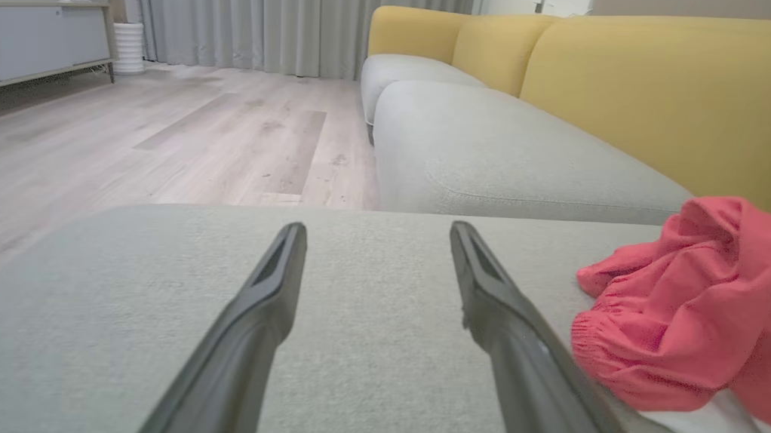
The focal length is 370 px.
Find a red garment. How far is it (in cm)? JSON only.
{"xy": [716, 317], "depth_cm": 19.2}
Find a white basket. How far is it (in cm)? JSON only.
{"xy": [129, 32], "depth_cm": 261.2}
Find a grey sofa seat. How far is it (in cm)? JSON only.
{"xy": [481, 156], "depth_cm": 69.3}
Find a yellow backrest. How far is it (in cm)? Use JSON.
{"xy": [719, 96], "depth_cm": 71.1}
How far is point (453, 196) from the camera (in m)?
0.608
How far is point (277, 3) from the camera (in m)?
3.258
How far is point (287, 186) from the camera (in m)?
1.317
